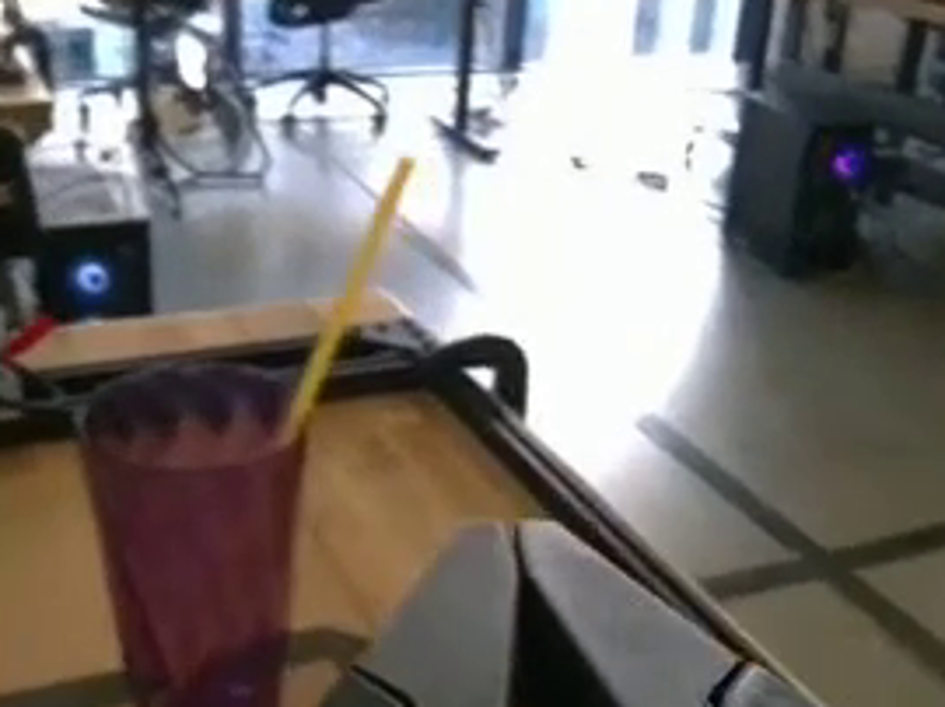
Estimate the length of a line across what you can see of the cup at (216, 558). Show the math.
Physical size ≈ 7.1 cm
Endpoints: (103, 558), (292, 558)
Size in the image = 292 − 103 = 189 px
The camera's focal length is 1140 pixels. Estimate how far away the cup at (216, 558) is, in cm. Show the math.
Distance from the camera = focal length × physical size ÷ size in the image = 1140 × 7.1 ÷ 189 = 42.8 cm
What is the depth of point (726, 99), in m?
4.474
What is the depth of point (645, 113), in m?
4.611
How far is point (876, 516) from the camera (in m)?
2.250
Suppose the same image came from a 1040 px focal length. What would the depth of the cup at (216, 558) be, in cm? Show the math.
Distance from the camera = focal length × physical size ÷ size in the image = 1040 × 7.1 ÷ 189 = 39.1 cm
